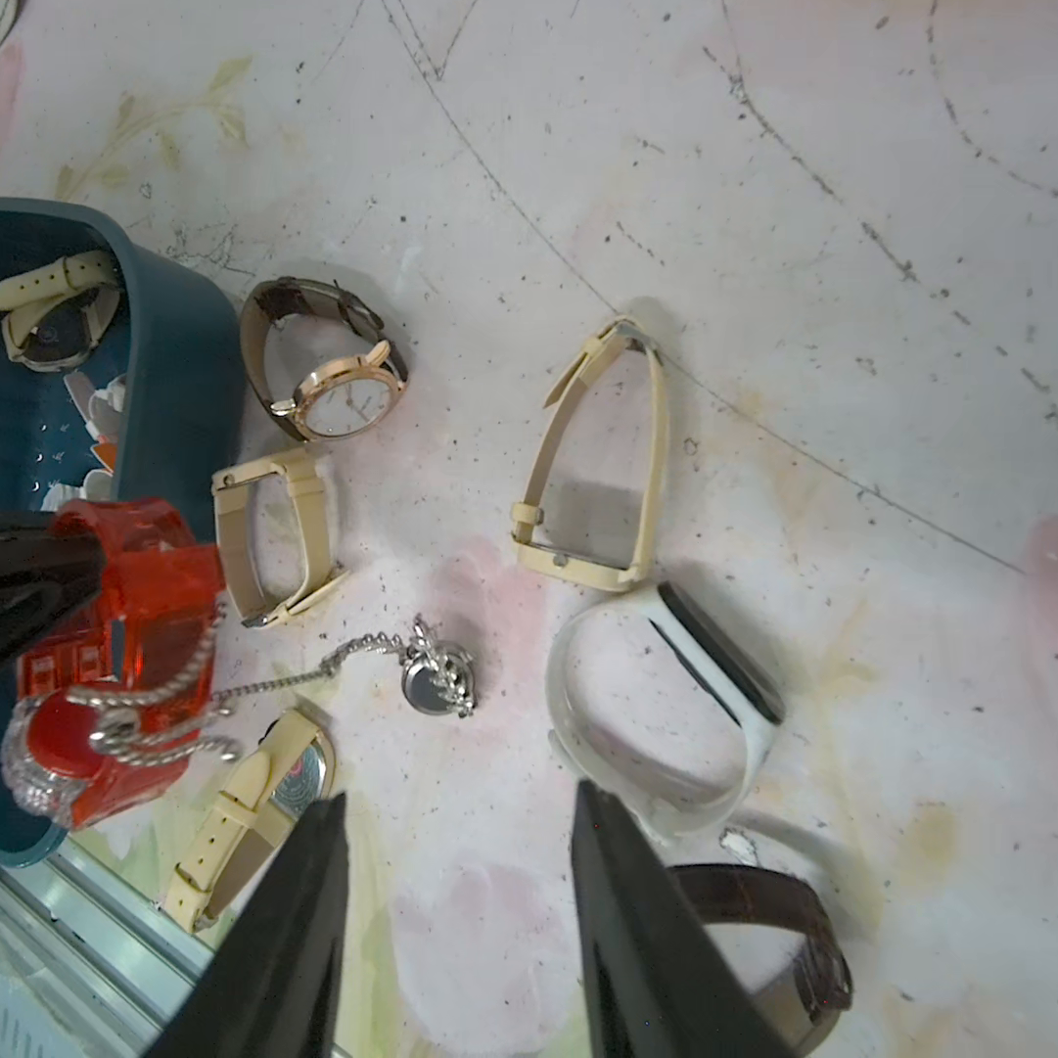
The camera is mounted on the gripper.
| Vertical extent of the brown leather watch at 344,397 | 4 centimeters. |
